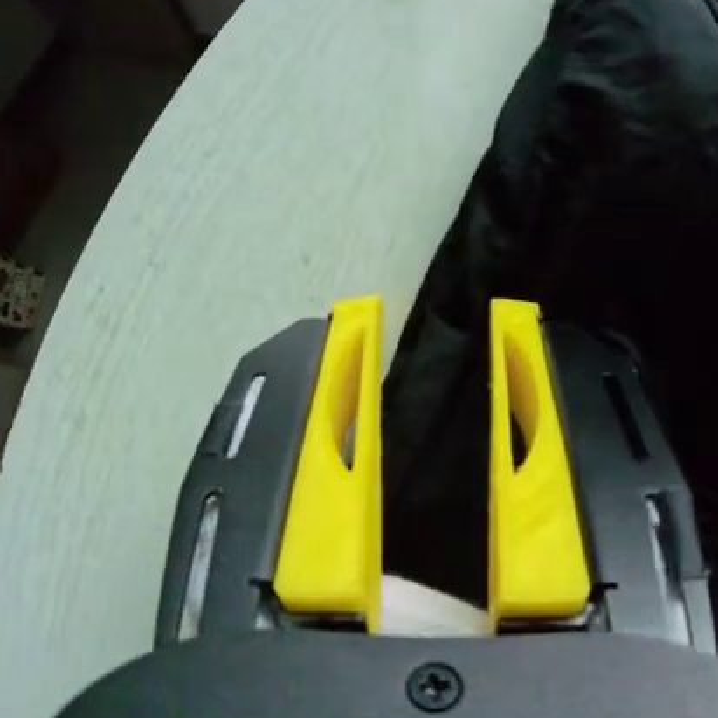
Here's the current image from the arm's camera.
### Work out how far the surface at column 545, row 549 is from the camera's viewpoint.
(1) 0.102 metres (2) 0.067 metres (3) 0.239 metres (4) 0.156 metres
(2) 0.067 metres

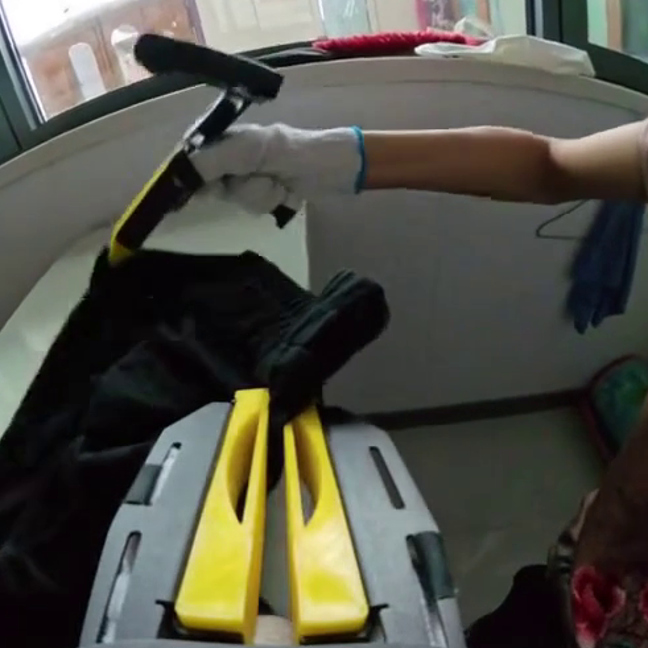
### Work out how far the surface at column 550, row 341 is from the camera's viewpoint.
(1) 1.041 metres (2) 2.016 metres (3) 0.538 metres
(1) 1.041 metres

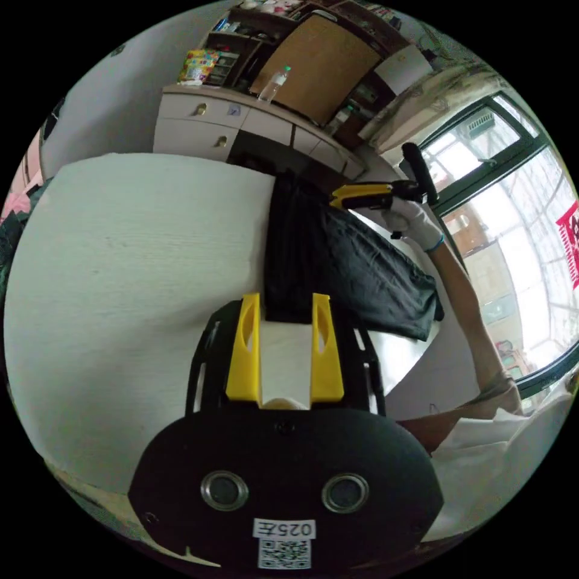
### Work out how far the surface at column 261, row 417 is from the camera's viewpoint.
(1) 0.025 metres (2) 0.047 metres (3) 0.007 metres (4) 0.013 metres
(2) 0.047 metres

